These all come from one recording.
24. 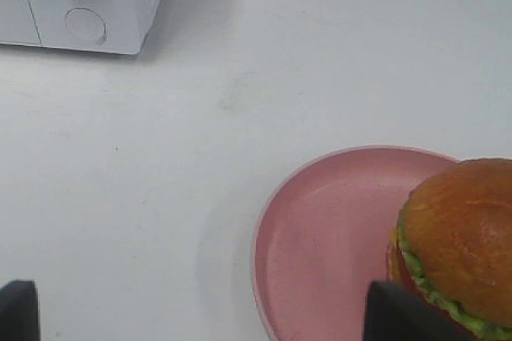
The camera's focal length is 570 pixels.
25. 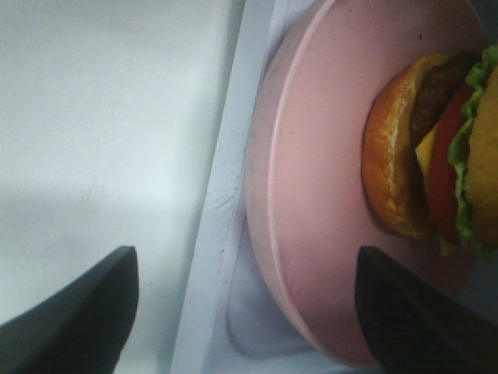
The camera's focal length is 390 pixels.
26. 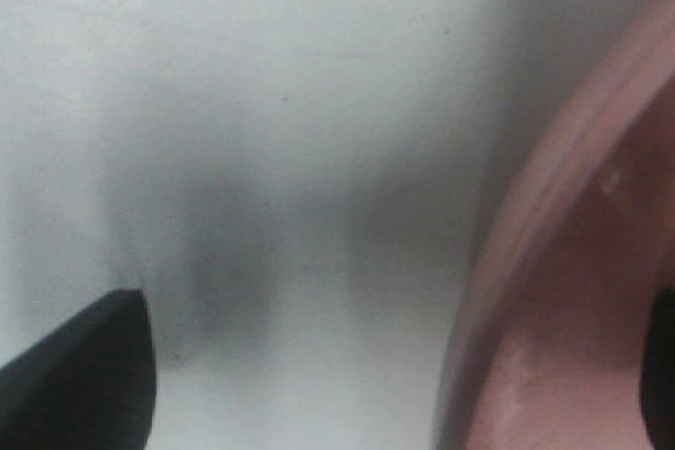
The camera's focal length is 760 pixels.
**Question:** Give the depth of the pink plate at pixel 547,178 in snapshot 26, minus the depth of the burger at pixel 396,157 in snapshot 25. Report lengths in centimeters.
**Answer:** -8.1 cm.

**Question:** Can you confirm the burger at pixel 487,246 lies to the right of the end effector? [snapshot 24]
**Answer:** Yes.

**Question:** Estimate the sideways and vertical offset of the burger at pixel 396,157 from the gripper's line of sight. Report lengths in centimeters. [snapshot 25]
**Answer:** Right by 7.6 cm; up by 0.9 cm.

